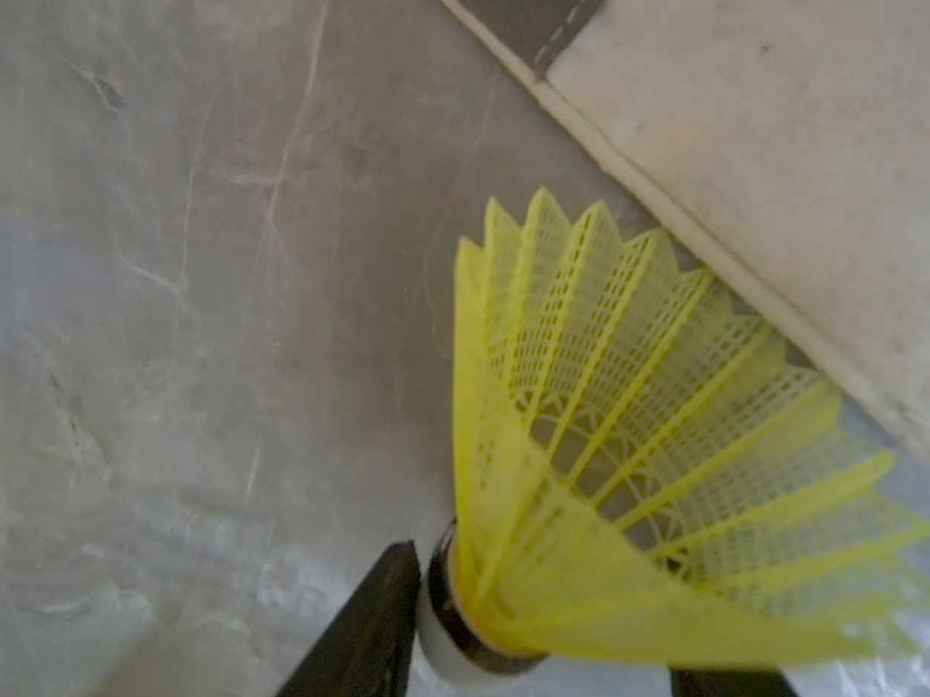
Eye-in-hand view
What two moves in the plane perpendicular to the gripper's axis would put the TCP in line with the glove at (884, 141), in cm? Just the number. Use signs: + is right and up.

5.3, 7.2

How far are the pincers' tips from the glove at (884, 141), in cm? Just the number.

9.1

